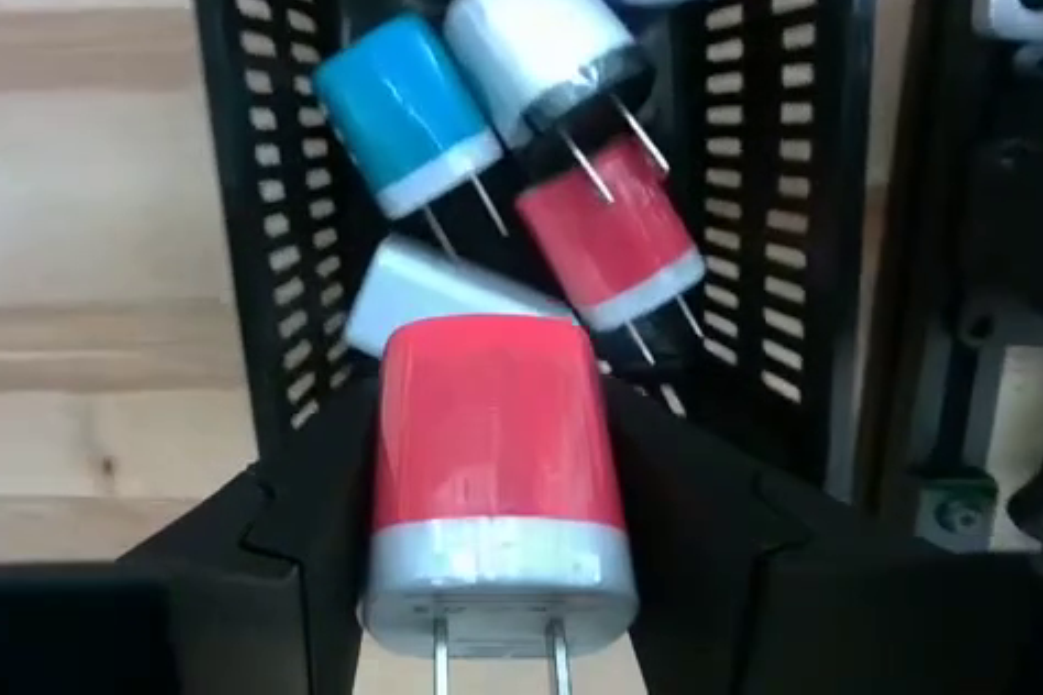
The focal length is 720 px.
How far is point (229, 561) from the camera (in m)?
0.058
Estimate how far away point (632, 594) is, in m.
0.077
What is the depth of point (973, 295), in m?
0.155
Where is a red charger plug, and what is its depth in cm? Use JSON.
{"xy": [502, 583], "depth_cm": 7.3}
